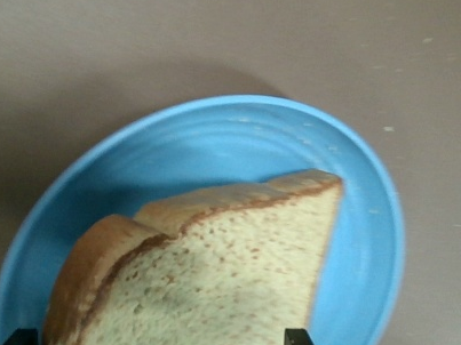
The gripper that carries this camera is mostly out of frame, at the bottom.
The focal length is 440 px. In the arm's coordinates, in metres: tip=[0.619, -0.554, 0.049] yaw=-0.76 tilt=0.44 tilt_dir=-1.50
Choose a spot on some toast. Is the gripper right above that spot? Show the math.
Toast: pixel (198, 315)
Going straight down, the gripper lands at: (162, 340)
Gap right in the picture ~ 0.015 m
Gap up in the picture ~ 0.007 m
Picture right, in the arm's axes = (cos(yaw), sin(yaw)) = (cos(-0.76), sin(-0.76)) = (0.725, -0.689)
Picture up, in the arm's axes = (-sin(yaw), cos(yaw)) = (0.689, 0.725)
Move = gap right * picture right + gap up * picture up = 0.015 * (0.725, -0.689) + 0.007 * (0.689, 0.725) = (0.016, -0.005) m
Target = tip + move = (0.619, -0.554) + (0.016, -0.005) = (0.635, -0.559) m
Distance to move = sqrt(0.016**2 + (-0.005)**2) = 0.017 m
Lined up (within 0.02 m)? 0.017 < 0.02, so yes
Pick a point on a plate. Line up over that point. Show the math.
Plate: pixel (357, 237)
Going straight down, the gripper lands at: (162, 340)
Gap right in the picture ~ 0.116 m
Gap up in the picture ~ 0.000 m
Picture right, in the arm's axes = (cos(yaw), sin(yaw)) = (cos(-0.76), sin(-0.76)) = (0.725, -0.689)
Picture up, in the arm's axes = (-sin(yaw), cos(yaw)) = (0.689, 0.725)
Move = gap right * picture right + gap up * picture up = 0.116 * (0.725, -0.689) + 0.000 * (0.689, 0.725) = (0.084, -0.080) m
Target = tip + move = (0.619, -0.554) + (0.084, -0.080) = (0.703, -0.634) m
Distance to move = sqrt(0.084**2 + (-0.080)**2) = 0.116 m
Lined up already (within 0.02 m)? 0.116 >= 0.02, so no
